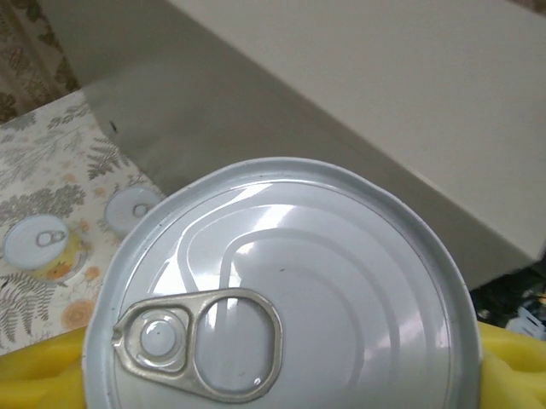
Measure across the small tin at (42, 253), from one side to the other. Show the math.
Actual size ~ 7.5 cm
Edge pixels: (31, 275), (60, 220)
Size in pixels = sqrt((60 - 31)**2 + (275 - 220)**2) = 62 px
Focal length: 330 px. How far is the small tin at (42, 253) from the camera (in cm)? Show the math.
Distance = focal length * actual size / size in pixels = 330 * 7.5 / 62 = 39.9 cm
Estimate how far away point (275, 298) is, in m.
0.066
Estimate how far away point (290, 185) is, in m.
0.072
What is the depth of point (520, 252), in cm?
14.2
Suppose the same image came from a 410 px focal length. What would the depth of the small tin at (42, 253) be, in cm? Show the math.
Distance = focal length * actual size / size in pixels = 410 * 7.5 / 62 = 49.6 cm
